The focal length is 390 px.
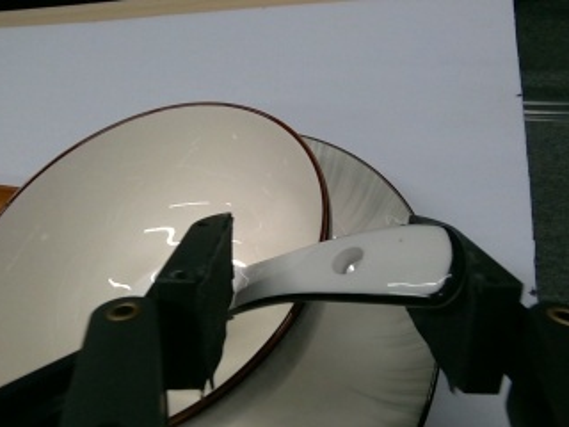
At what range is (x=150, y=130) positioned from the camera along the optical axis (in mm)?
151

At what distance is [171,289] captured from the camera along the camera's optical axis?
6.9 cm

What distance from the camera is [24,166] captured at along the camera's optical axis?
27.5cm

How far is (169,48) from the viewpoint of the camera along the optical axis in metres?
0.341

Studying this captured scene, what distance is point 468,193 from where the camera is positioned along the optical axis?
190 millimetres

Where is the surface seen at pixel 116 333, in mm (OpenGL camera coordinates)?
(-26, -19, -60)

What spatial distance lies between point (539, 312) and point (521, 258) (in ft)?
0.380

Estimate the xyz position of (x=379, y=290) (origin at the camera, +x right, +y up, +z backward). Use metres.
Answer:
(0.017, -0.014, -0.068)

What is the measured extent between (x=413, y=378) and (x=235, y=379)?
7.1cm

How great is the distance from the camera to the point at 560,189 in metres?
0.990

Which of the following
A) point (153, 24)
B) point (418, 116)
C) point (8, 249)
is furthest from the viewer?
point (153, 24)

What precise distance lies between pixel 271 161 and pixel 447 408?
0.108m

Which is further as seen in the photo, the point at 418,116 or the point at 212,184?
the point at 418,116

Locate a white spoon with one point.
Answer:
(349, 271)

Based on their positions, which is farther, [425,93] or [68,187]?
[425,93]

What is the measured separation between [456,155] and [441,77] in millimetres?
70

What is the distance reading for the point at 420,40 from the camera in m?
0.275

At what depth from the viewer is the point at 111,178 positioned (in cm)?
15.2
